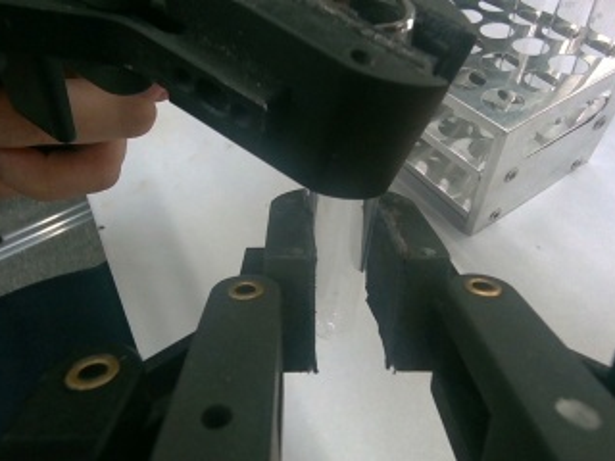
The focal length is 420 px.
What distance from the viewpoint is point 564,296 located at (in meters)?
0.210

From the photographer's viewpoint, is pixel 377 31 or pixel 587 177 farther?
pixel 587 177

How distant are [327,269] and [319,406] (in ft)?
0.392

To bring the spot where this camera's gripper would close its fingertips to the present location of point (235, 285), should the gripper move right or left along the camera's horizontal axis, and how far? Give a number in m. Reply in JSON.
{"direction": "left", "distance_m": 0.022}

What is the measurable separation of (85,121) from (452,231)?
195 mm

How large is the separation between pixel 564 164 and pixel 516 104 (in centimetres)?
7.7

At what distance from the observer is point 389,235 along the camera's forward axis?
0.084 m

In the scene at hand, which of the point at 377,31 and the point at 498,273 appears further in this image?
the point at 498,273

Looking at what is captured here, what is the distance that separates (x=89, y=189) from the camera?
0.141 metres

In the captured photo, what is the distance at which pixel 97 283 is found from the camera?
30.3cm

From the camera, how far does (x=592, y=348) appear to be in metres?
0.192

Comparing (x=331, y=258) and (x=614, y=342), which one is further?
(x=614, y=342)

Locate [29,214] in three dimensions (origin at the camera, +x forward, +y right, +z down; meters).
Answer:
(1.294, -0.863, -0.051)

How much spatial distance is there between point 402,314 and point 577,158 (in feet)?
0.757

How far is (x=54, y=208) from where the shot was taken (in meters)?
1.294

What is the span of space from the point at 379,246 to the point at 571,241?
0.192 m

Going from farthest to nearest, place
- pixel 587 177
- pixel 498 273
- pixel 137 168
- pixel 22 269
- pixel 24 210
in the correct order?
pixel 24 210
pixel 22 269
pixel 137 168
pixel 587 177
pixel 498 273

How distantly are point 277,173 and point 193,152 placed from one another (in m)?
0.071

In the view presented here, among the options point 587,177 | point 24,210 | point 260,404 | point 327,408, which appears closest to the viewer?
point 260,404

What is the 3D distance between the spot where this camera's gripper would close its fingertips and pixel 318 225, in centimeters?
2.8

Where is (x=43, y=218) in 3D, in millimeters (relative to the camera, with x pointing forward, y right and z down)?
(1277, -810, -38)

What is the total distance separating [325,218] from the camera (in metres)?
0.085

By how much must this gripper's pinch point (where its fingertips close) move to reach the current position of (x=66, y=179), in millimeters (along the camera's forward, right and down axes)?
(23, -87, -23)

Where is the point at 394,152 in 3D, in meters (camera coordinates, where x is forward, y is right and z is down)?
(0.062, 0.013, -0.011)

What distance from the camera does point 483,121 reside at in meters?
0.192

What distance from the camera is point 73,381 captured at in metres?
0.056

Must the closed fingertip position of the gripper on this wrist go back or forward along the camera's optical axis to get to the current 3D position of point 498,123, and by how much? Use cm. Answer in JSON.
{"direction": "forward", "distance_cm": 7.4}
